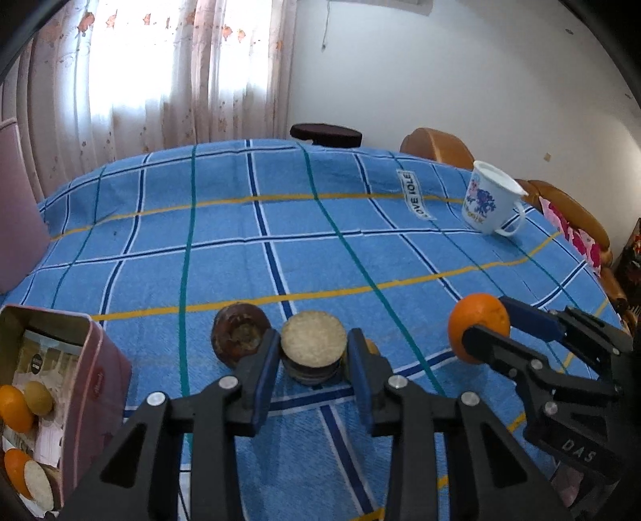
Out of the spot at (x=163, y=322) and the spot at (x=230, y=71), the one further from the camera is the spot at (x=230, y=71).
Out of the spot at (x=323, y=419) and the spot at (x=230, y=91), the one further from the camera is the spot at (x=230, y=91).
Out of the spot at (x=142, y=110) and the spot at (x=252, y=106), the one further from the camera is the spot at (x=252, y=106).
